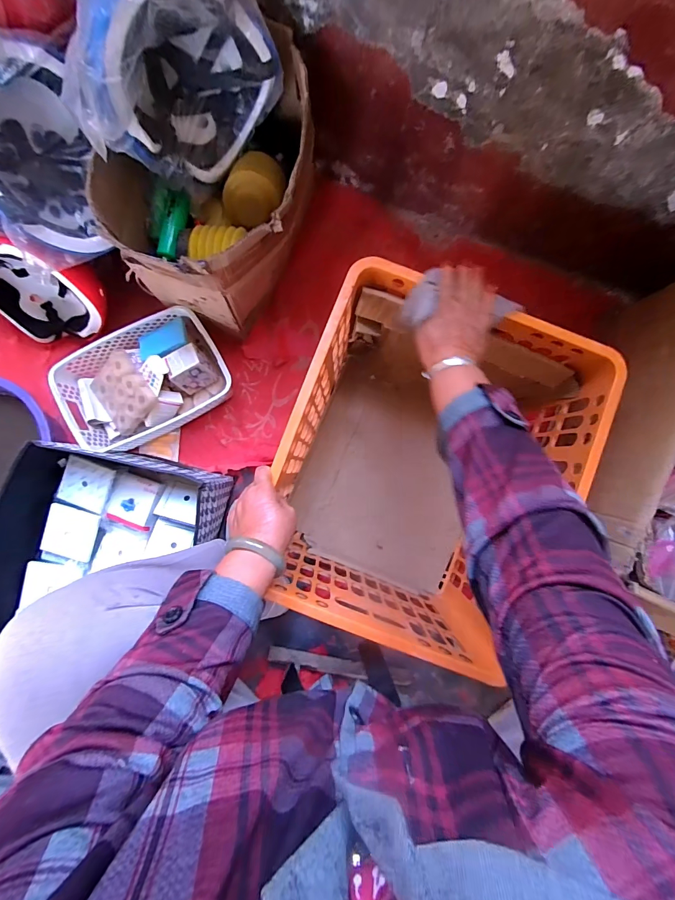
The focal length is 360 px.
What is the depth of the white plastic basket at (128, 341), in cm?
69.5
